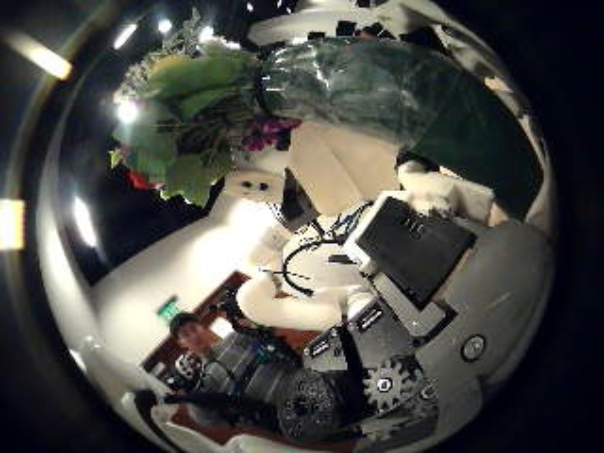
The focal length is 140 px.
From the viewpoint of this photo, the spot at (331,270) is 2.2 meters away.
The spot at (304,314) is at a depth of 0.4 meters.
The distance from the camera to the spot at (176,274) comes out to 1.8 meters.
